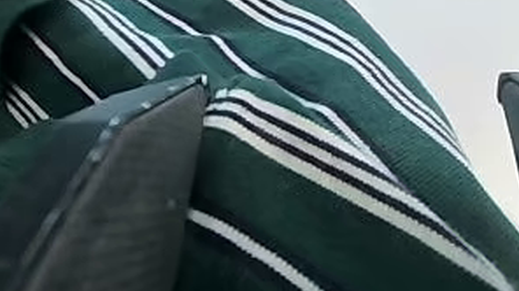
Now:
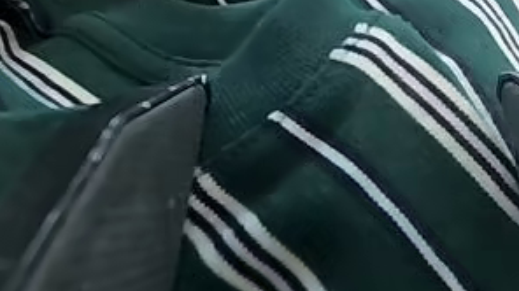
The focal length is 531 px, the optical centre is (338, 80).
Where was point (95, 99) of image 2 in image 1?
out of view
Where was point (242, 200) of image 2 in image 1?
out of view
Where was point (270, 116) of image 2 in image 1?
hidden
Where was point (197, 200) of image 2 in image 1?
out of view
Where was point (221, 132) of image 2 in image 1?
hidden
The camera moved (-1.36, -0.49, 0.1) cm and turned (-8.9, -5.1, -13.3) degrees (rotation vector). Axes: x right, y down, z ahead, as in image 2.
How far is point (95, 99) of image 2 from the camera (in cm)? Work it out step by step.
Same point in image 1: out of view, so can't triangulate
Estimated depth ≈ 11.3 cm
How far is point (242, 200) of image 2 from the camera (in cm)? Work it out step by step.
Same point in image 1: out of view, so can't triangulate
Estimated depth ≈ 10.1 cm
